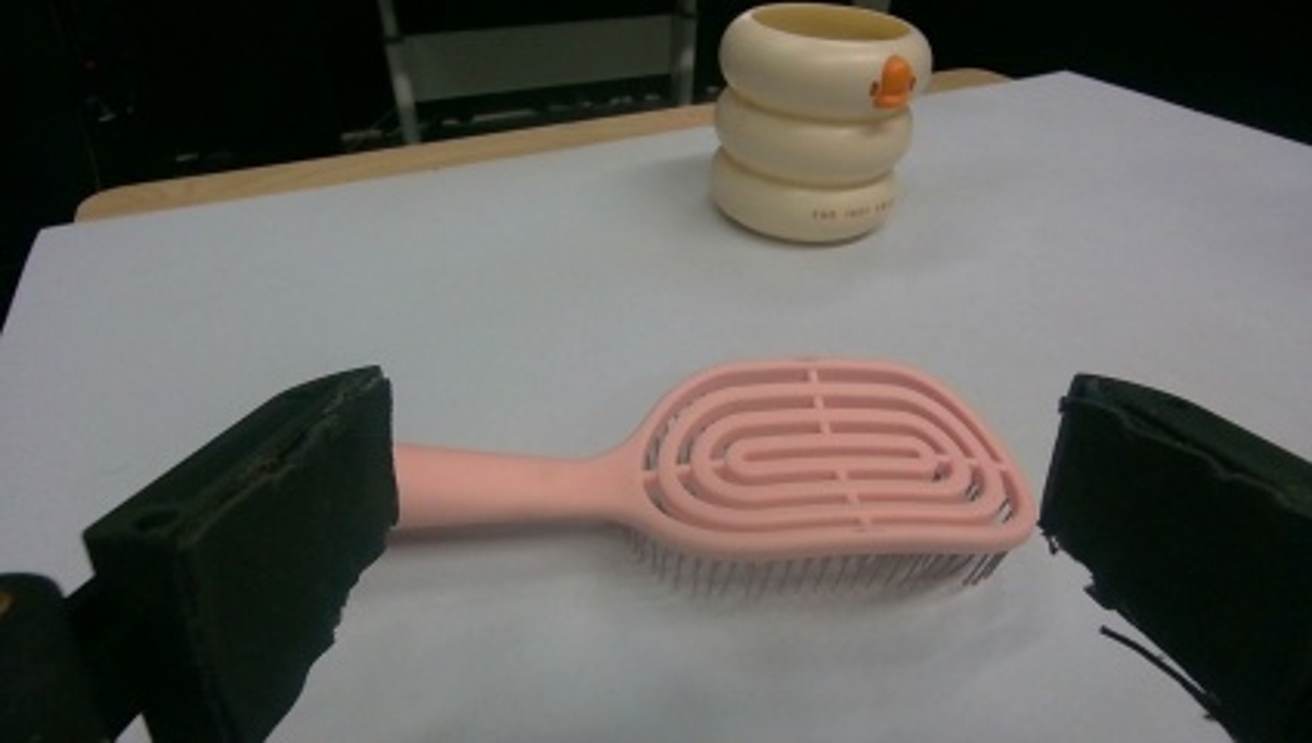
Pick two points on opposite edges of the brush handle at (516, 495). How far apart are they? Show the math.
Actual size ≈ 1.8 cm
Opposite edges: (516, 456), (516, 521)
Size in the image = 521 - 456 = 65 px
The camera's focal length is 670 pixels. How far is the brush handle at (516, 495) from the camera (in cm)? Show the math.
Distance from the camera = focal length × actual size / size in the image = 670 × 1.8 / 65 = 18.6 cm
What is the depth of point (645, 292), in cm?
31.5
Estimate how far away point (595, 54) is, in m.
1.782
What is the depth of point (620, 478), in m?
0.193
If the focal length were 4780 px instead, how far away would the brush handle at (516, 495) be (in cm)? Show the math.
Distance from the camera = focal length × actual size / size in the image = 4780 × 1.8 / 65 = 132.4 cm
